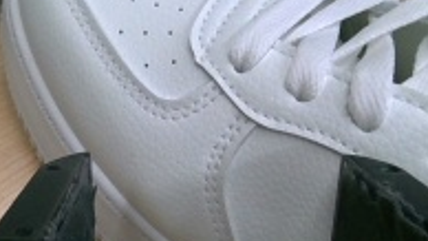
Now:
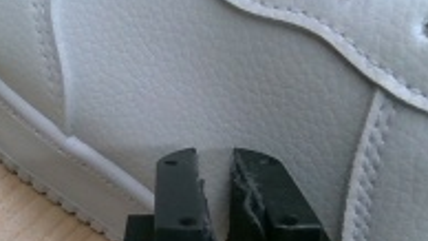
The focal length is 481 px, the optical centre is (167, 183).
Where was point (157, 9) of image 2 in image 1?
[326, 197]
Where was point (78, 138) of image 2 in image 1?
out of view
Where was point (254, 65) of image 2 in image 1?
out of view
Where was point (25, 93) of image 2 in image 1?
out of view
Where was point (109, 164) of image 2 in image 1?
out of view
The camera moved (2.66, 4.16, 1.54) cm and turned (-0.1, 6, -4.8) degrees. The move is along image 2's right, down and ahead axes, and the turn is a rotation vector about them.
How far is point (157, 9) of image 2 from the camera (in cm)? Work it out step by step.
Same point in image 1: (326, 197)
Lens distortion: small
Without the rotation = (326, 197) rotated by (0.1, -6, 4.8) degrees = (270, 207)
Shift in y = 207 - 9 = 198 px
Pixels from centre = 207 - 183 = 24 px
Depth = (focal length × move down - pixels from centre × move ahead) / shift = (481 × 4.16 - 24 × 1.54) / 198 = (2000.96 - 36.96) / 198 = 1964 / 198 = 9.9 cm
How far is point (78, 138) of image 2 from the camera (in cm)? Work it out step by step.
Same point in image 1: out of view, so can't triangulate
Depth ≈ 11.8 cm
